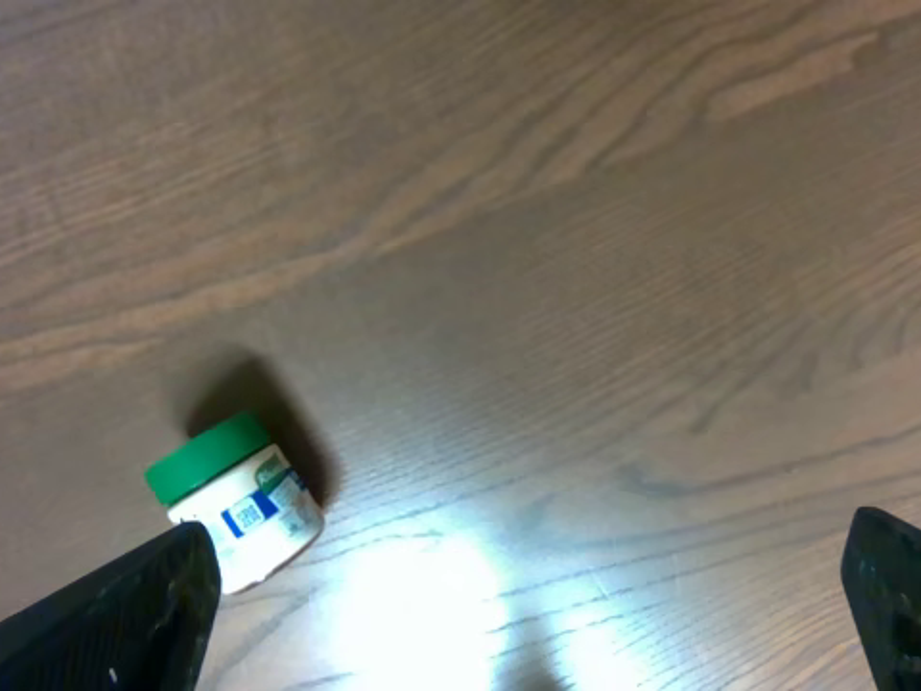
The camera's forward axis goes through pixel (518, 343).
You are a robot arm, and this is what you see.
Question: Locate the jar relative to the gripper fingertips. Express the answer as x, y, z in m on the camera axes x right, y down, z forward.
Answer: (-0.151, 0.040, 0.227)

Question: With x right, y down, z forward as the camera axes, give the position of the green lid relative to the gripper's fingertips in m.
Answer: (-0.180, 0.035, 0.230)

